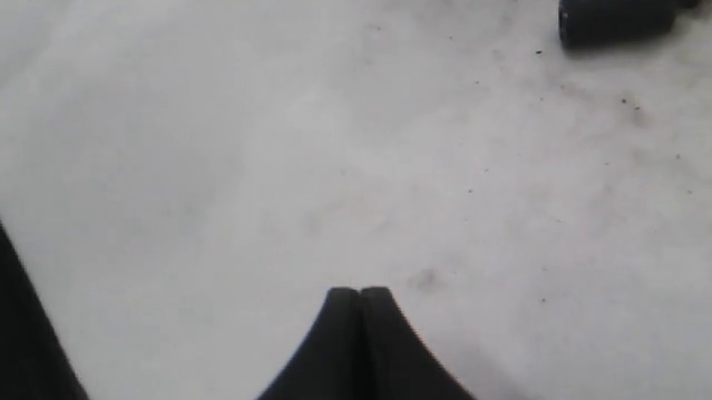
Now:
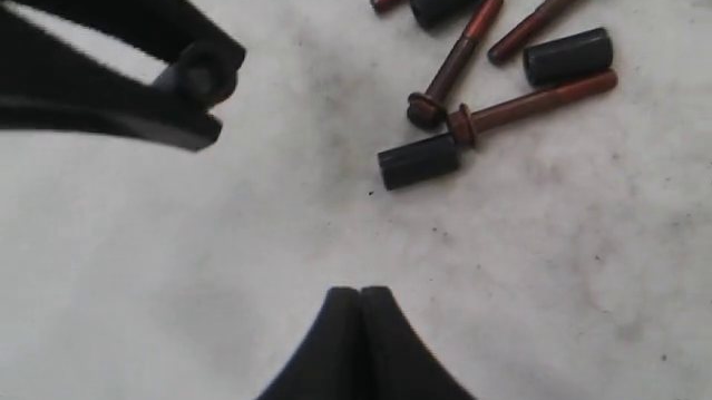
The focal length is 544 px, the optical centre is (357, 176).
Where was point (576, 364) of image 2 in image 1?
out of view
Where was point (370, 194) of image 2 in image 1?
[538, 53]
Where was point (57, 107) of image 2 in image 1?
moved
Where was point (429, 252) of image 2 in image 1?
[610, 131]
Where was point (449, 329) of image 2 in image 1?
[626, 228]
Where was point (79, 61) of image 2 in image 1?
moved
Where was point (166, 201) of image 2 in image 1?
[283, 38]
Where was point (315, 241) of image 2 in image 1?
[457, 101]
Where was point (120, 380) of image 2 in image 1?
[202, 225]
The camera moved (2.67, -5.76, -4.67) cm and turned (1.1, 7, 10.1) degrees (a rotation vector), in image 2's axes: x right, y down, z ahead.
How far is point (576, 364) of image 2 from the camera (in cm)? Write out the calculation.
Same point in image 1: out of view, so can't triangulate
Depth by eye ≈ 21.7 cm
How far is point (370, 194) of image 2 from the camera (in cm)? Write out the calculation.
Same point in image 1: (538, 53)
Lens distortion: small
Corrected for the turn = (538, 53) rotated by (-1.1, -7, -10.1) degrees = (444, 44)
Parallax in y = 44 - 194 = -150 px
Pixels from centre = 44 - 176 = -132 px
Depth = (focal length * move down - pixels from centre * move ahead) / parallax = (544 * (-5.76) - (-132) * (-4.67)) / (-150) = (-3133.44 - 616.44) / (-150) = -3749.88 / (-150) = 25.0 cm
